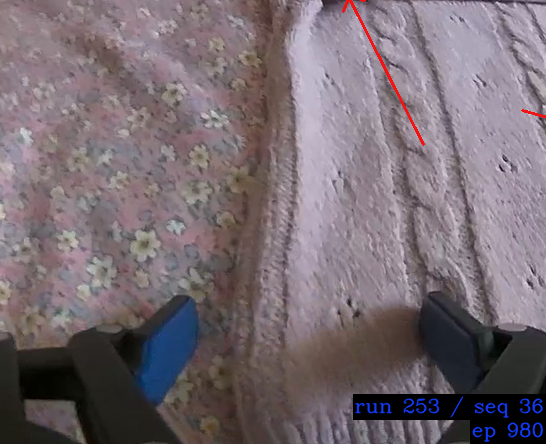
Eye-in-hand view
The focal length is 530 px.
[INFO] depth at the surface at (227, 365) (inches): 6.1
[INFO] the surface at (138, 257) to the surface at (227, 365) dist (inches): 2.0
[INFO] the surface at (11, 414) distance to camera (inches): 2.6
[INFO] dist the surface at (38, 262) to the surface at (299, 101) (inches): 4.6
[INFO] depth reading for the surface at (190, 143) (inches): 8.0
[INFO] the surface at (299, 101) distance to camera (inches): 7.9
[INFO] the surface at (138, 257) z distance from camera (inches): 7.0
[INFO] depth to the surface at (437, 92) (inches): 8.4
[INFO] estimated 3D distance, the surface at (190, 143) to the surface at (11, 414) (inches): 5.9
